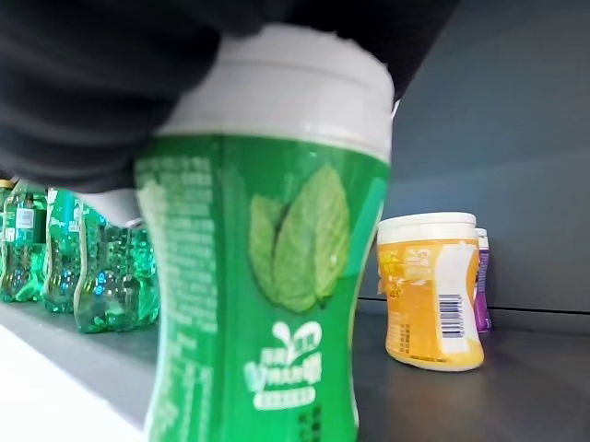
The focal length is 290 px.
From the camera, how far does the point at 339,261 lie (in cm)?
5.6

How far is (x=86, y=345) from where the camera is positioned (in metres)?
0.175

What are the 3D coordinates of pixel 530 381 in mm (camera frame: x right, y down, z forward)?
(125, 73, 143)

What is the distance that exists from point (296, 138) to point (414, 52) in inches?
1.38

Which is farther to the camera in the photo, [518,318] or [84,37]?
[518,318]

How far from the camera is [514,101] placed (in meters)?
0.282

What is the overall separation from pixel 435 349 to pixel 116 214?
6.90 inches

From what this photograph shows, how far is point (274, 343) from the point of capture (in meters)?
0.052

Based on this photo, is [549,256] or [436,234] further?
[549,256]

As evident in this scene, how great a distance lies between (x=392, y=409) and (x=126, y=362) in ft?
0.408

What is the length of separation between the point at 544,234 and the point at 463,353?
181 millimetres

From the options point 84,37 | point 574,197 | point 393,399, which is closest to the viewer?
point 84,37

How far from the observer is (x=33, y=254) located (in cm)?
33.4

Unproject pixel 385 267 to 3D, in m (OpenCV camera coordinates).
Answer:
(0.067, 0.020, 0.183)

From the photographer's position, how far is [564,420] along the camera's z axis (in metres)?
0.102

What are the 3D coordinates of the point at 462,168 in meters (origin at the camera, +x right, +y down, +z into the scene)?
(0.196, -0.072, 0.312)

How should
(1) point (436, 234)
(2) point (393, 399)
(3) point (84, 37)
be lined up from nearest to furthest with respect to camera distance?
1. (3) point (84, 37)
2. (2) point (393, 399)
3. (1) point (436, 234)

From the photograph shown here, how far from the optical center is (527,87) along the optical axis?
27.5 centimetres

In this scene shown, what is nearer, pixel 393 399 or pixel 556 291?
pixel 393 399

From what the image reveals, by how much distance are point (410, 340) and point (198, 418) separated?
0.510 feet

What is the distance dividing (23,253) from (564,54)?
23.18 inches

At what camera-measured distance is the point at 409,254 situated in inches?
6.82

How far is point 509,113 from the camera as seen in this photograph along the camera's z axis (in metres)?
0.285
